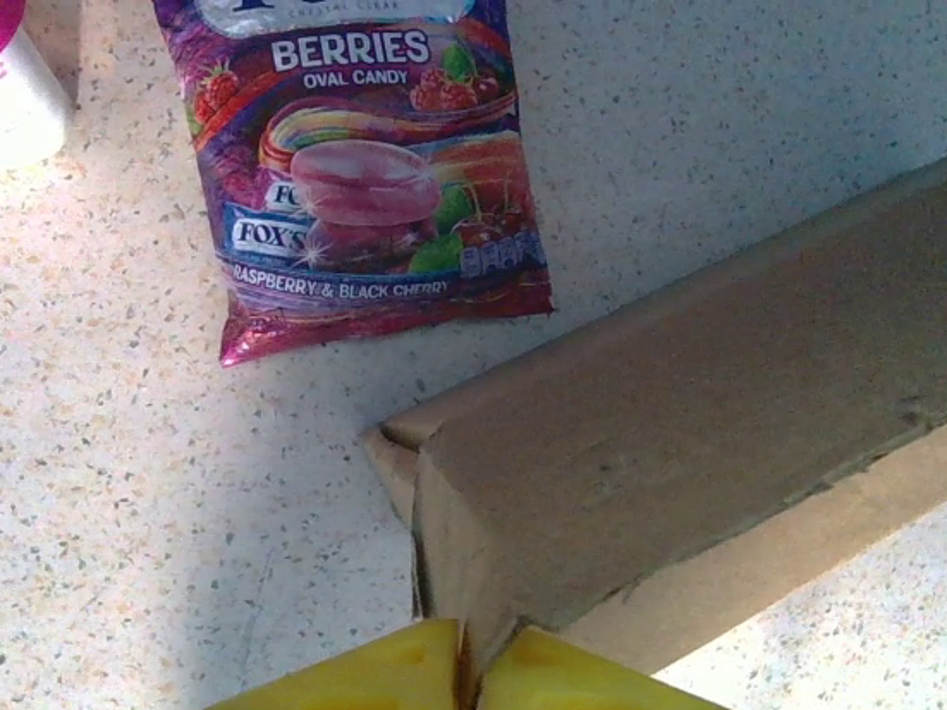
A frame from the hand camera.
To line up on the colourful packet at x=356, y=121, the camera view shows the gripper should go up.
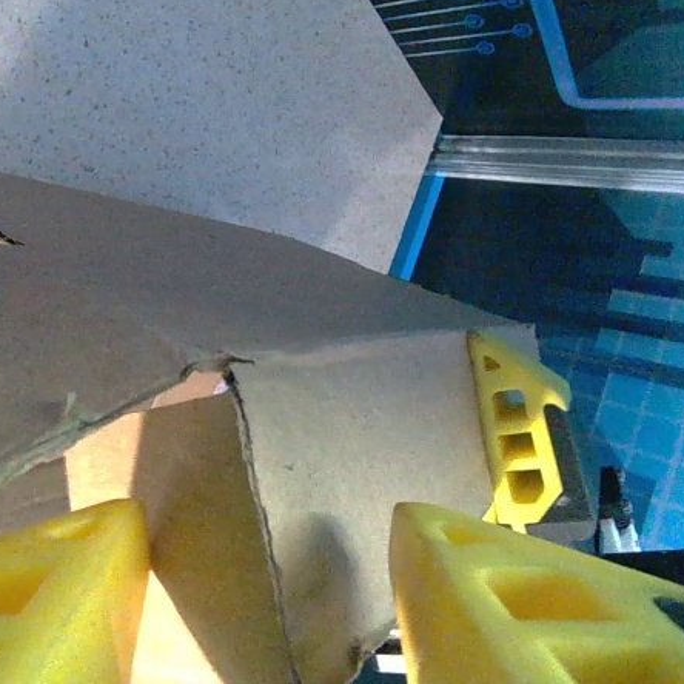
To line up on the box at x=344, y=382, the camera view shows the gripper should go up.
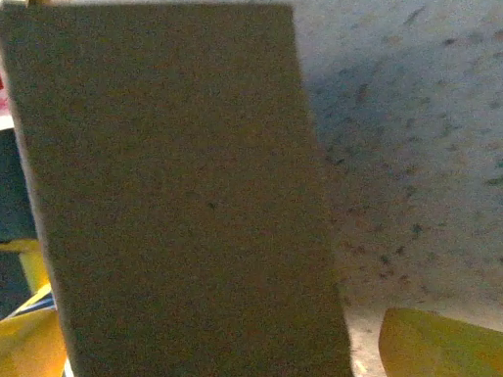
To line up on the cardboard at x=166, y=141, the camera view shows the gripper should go up.
